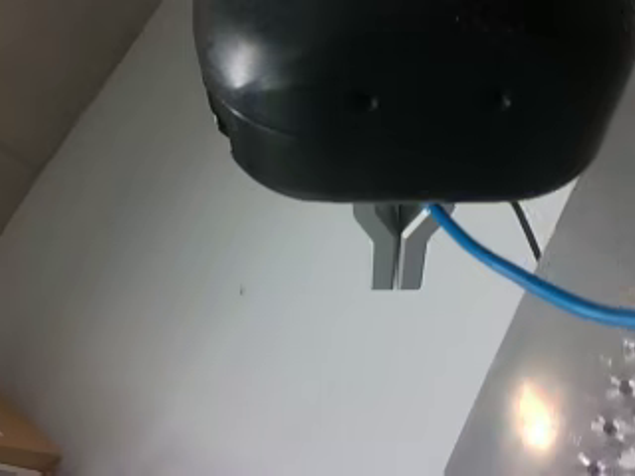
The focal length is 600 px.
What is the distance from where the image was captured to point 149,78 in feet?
6.953

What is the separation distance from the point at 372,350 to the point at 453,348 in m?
0.162

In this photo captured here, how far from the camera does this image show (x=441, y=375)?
1.025m

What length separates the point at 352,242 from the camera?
4.205 feet

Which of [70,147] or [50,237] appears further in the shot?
[70,147]

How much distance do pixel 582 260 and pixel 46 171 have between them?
2.146 meters

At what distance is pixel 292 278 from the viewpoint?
4.334 ft

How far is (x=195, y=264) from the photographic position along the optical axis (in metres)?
1.515

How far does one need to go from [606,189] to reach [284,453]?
93.5cm

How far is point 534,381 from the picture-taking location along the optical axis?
0.285 m

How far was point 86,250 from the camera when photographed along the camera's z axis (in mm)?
1788

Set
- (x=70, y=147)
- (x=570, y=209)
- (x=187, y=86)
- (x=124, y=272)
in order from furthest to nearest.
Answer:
(x=70, y=147) → (x=187, y=86) → (x=124, y=272) → (x=570, y=209)

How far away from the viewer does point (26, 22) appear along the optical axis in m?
2.001

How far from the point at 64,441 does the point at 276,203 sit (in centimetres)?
75.1

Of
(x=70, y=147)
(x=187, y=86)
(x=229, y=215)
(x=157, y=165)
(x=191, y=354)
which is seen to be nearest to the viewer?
(x=191, y=354)

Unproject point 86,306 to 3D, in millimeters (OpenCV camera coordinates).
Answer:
(-621, 185, 1659)

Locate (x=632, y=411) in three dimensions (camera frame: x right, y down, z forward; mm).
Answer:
(138, 76, 257)

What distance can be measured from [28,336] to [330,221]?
3.165 ft

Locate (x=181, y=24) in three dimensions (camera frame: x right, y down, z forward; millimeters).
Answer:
(-482, -759, 2208)

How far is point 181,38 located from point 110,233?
78.8 centimetres

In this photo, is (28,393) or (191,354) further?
(28,393)

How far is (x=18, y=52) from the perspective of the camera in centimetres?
200.2

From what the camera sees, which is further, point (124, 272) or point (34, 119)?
point (34, 119)
